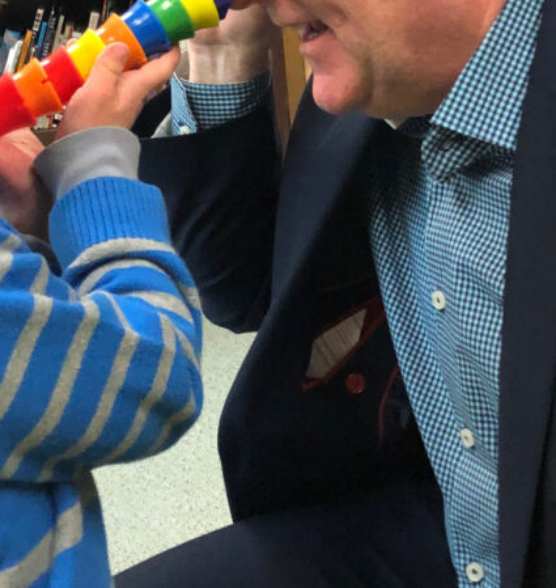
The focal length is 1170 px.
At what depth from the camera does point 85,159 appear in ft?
3.07

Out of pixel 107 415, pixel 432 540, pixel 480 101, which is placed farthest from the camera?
pixel 432 540

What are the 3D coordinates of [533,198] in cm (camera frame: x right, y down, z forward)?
(20, -7, 89)

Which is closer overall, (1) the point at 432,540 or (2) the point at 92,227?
(2) the point at 92,227

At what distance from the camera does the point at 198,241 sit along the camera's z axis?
1403 mm

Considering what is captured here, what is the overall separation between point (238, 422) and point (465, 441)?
0.94 ft

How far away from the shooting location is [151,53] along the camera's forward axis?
1076 mm

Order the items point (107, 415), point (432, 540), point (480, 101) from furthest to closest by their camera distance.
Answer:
point (432, 540), point (480, 101), point (107, 415)

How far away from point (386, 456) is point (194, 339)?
55 cm

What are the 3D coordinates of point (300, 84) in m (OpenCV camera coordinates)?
(0.06, -0.59, 3.31)

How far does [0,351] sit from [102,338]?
0.07 m

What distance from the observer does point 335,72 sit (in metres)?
1.06

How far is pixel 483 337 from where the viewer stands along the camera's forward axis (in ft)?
3.30

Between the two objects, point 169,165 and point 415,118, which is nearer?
point 415,118

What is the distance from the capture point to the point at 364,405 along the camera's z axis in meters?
1.30

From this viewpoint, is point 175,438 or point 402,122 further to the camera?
point 402,122

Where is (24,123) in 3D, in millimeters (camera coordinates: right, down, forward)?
(-223, -150, 1046)

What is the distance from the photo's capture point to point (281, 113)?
3035mm

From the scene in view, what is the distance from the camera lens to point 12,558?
0.80m

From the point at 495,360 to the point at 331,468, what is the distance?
1.27 ft

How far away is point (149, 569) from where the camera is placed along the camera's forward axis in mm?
1326

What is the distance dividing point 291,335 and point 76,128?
0.35 m

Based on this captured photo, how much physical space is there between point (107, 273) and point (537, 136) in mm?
344
